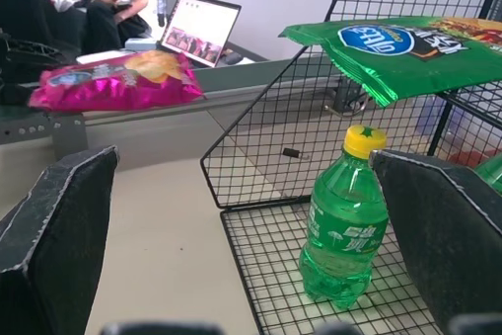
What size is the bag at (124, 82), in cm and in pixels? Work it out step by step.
Physical size ≈ 19.6 cm
Edge pixels: (30, 96), (193, 73)
Apparent size = √((193 − 30)² + (96 − 73)²) = 165 px
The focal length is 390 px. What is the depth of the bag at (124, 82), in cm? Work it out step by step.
Depth = focal length × physical size / apparent size = 390 × 19.6 / 165 = 46.3 cm
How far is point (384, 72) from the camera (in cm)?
24.0
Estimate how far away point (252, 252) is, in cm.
38.0
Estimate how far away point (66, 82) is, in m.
0.442
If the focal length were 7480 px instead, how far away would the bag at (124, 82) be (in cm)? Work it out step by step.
Depth = focal length × physical size / apparent size = 7480 × 19.6 / 165 = 888.5 cm
